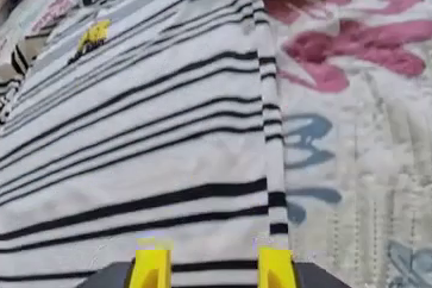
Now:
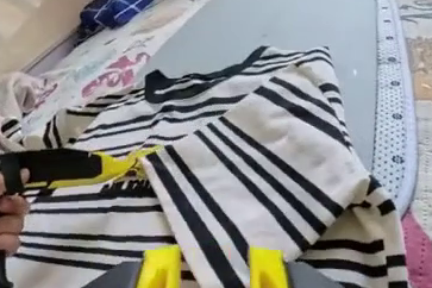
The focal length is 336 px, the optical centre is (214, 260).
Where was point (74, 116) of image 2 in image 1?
[32, 39]
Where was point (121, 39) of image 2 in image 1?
out of view
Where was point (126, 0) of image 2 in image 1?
out of view
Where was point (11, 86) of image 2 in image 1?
out of view
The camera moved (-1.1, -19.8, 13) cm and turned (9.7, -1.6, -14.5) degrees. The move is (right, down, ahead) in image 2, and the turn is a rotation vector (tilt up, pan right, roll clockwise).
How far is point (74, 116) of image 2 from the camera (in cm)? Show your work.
Same point in image 1: (32, 39)
Lens distortion: too large to triangulate
Estimated depth ≈ 52.7 cm
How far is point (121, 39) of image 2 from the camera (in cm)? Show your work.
Same point in image 1: out of view, so can't triangulate
Estimated depth ≈ 86.4 cm
